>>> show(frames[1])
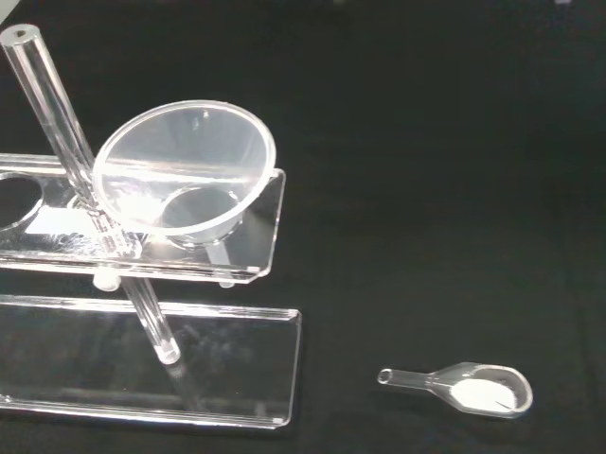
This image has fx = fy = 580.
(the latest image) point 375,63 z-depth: 0.700 metres
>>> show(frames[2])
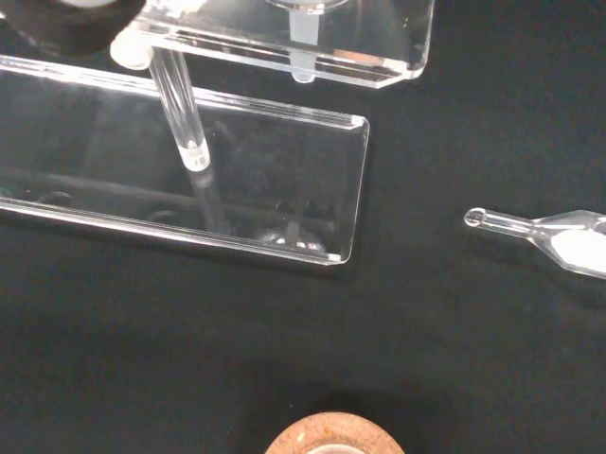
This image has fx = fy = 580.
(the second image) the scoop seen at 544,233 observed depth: 0.332 metres
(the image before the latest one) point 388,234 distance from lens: 0.528 metres
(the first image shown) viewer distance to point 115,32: 0.771 metres
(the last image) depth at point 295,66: 0.177 metres
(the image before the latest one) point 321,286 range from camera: 0.494 metres
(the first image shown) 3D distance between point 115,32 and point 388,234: 0.486 metres
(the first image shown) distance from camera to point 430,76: 0.679 metres
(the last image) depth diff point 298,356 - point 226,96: -0.049 metres
